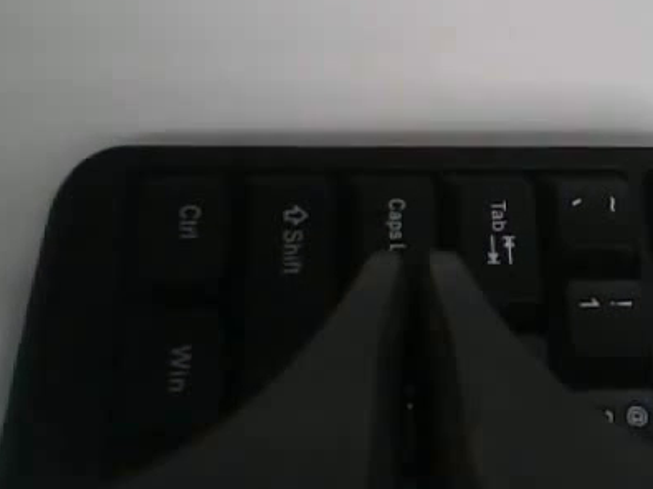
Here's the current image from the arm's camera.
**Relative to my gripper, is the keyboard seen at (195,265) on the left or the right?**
Left.

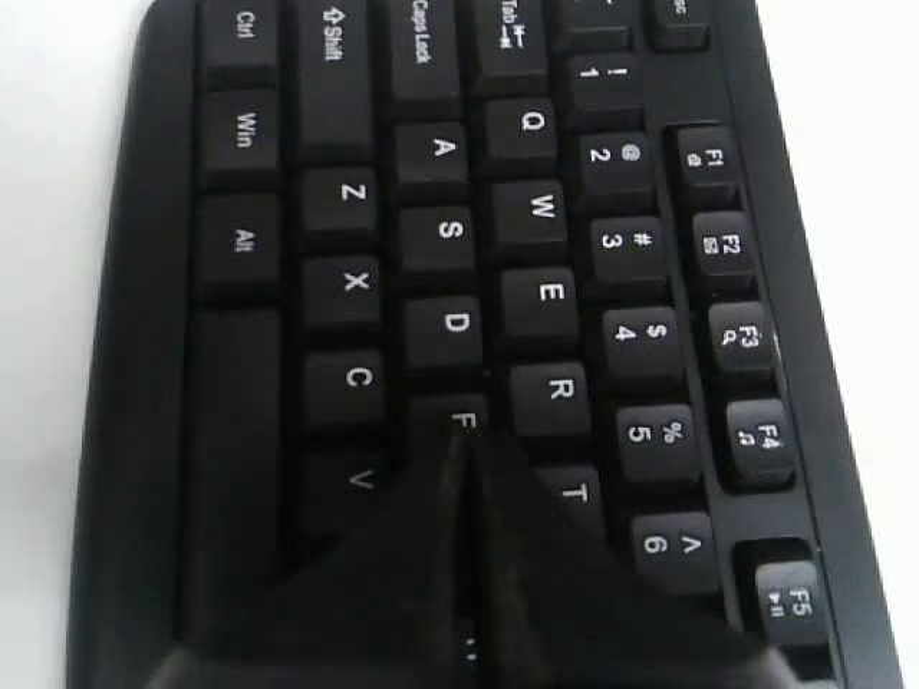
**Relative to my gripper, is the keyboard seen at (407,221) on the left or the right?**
Left.

